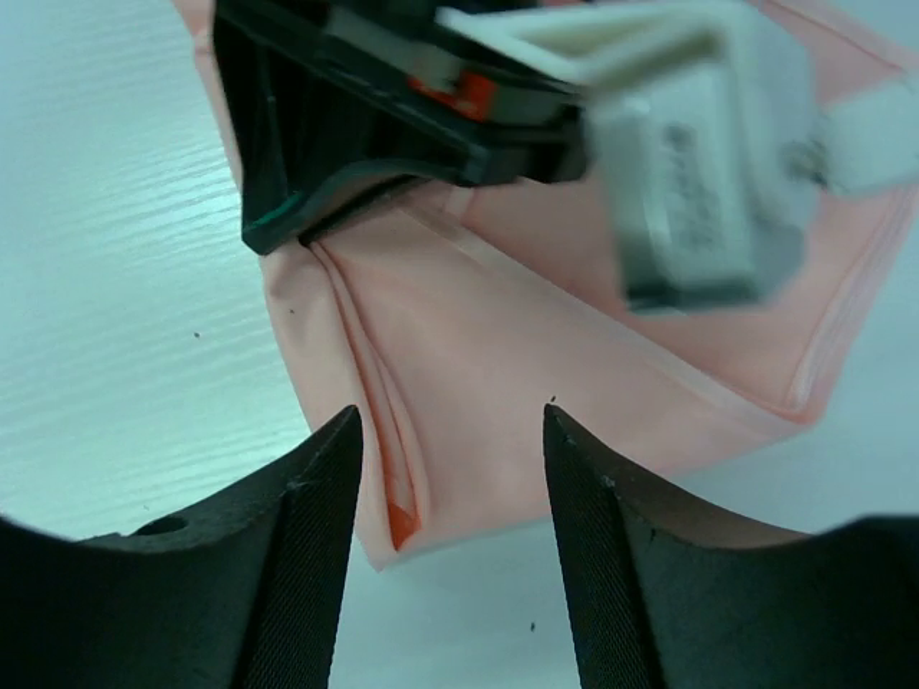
Query: If the end effector travels 2 inches straight along where it's pointed, does it stop short of the cloth located at (x=457, y=309)? Yes or no?
Result: Yes
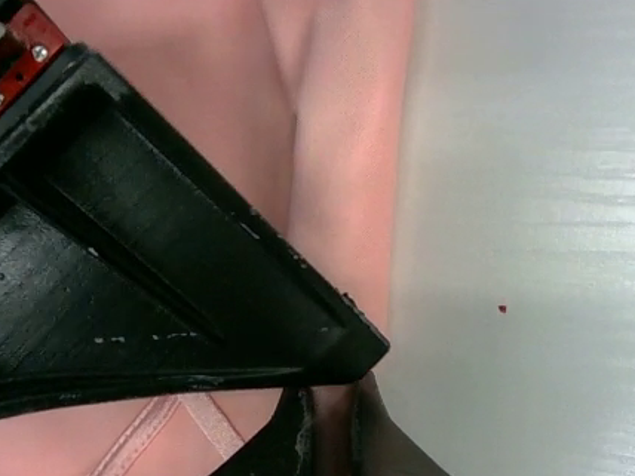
Query: If the end effector travels 2 inches straight along where it's pointed, does it stop short of the cloth located at (x=269, y=57)? Yes or no?
Result: Yes
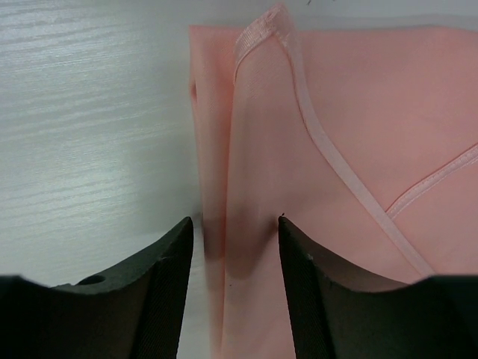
Query: If the end effector travels 2 inches straight along where it's pointed, does it stop short of the cloth located at (x=342, y=131)? Yes or no?
Result: No
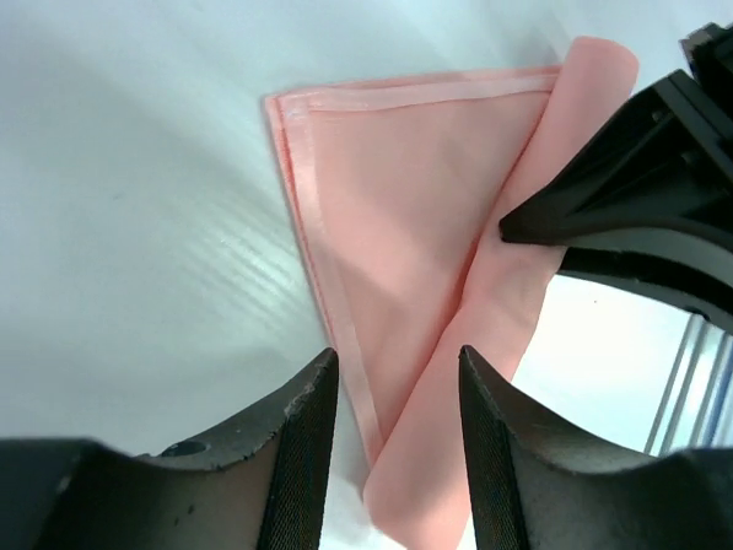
Query: If the end effector travels 5 inches straight along where it's pointed, does it stop short of the cloth located at (x=405, y=171)? Yes or no?
Result: No
